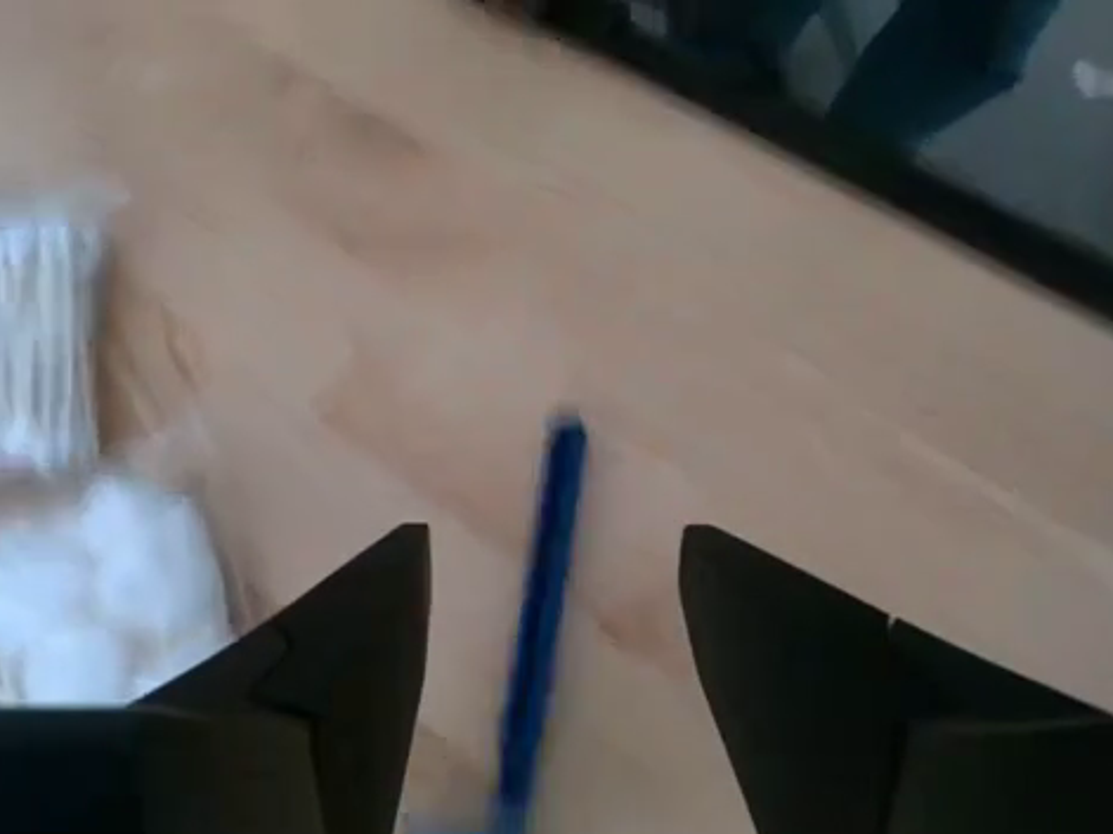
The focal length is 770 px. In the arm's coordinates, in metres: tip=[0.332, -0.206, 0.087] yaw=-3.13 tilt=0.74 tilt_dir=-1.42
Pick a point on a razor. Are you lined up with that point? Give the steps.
Razor: at (535, 601)
Where the gripper would land if lowered vertically: (578, 641)
Offset right in the image ≈ -0.010 m
Offset up in the image ≈ 0.009 m
Image right, in the arm's axes = (cos(yaw), sin(yaw)) = (cos(-3.13), sin(-3.13)) = (-1.000, -0.012)
Image up, in the arm's axes = (-sin(yaw), cos(yaw)) = (0.012, -1.000)
Move = offset right × image right + offset up × image up = -0.010 × (-1.000, -0.012) + 0.009 × (0.012, -1.000) = (0.010, -0.009) m
Goal = tip + move = (0.332, -0.206) + (0.010, -0.009) = (0.342, -0.215) m
Distance to move = √(0.010² + (-0.009)²) = 0.013 m
Lined up (within 0.02 m)? 0.013 < 0.02, so yes
